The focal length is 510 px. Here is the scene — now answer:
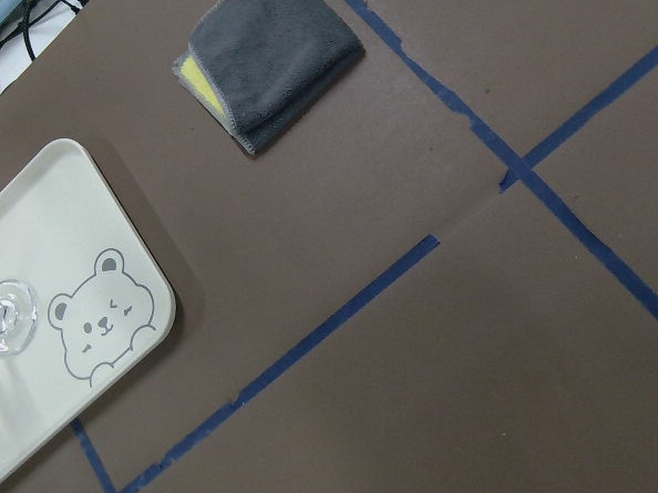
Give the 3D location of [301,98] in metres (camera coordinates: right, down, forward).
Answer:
(-0.021, -0.115, 0.398)

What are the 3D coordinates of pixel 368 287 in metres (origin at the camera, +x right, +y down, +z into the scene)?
(0.028, 0.029, 0.364)

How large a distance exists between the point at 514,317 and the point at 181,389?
0.829ft

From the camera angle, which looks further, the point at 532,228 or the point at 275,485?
the point at 275,485

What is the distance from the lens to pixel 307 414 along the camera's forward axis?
36.3cm

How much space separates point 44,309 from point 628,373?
456 millimetres

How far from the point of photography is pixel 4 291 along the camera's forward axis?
1.538 feet

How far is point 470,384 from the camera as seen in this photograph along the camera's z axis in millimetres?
332

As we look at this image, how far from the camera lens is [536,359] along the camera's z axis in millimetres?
322

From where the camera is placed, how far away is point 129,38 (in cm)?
47.7

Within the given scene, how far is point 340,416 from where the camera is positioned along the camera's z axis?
0.355 meters

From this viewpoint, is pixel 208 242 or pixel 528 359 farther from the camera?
pixel 208 242

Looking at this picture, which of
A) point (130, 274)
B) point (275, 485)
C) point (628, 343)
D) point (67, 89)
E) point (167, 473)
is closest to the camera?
point (628, 343)

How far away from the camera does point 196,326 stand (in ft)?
1.322

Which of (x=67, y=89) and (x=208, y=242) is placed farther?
(x=67, y=89)

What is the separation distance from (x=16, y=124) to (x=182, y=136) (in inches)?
7.87

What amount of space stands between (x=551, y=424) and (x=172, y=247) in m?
0.306

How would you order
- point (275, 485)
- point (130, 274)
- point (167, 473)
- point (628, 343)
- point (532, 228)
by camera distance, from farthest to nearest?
point (130, 274) > point (167, 473) > point (275, 485) > point (532, 228) > point (628, 343)

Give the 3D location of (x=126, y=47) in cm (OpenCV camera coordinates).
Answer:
(-18.9, -18.6, 47.6)

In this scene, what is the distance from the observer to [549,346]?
0.321m

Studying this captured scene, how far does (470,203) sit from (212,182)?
0.676ft

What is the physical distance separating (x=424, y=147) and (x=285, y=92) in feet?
0.379

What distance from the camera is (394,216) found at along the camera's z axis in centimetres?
36.6
